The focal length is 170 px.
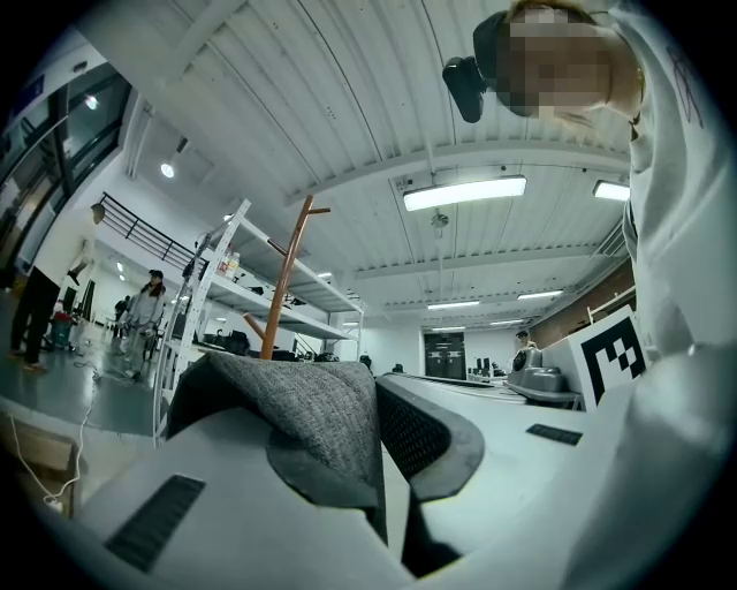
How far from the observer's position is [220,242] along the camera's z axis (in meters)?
0.696

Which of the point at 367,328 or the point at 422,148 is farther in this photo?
the point at 367,328

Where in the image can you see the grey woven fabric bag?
(308, 409)

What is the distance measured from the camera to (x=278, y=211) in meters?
1.807

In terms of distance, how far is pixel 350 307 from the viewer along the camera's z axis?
6.638ft

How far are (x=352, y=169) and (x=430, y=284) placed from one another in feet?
8.023

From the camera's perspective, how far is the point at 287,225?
2022 mm

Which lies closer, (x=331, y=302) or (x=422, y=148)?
(x=422, y=148)

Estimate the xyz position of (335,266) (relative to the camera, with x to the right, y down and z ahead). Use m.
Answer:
(-0.544, -0.467, 2.908)

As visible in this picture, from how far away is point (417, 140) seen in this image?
1.078m

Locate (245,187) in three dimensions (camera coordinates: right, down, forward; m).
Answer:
(-1.303, -1.147, 1.463)

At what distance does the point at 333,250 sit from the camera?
8.252 ft

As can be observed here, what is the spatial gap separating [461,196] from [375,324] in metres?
3.653

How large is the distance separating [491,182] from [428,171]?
1.829 ft

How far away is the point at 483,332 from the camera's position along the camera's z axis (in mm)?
4367

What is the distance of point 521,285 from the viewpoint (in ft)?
9.631

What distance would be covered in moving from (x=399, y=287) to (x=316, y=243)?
1815mm

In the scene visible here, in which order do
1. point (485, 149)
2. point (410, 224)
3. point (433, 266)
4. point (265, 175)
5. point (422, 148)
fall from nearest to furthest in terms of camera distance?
point (485, 149) → point (422, 148) → point (265, 175) → point (410, 224) → point (433, 266)
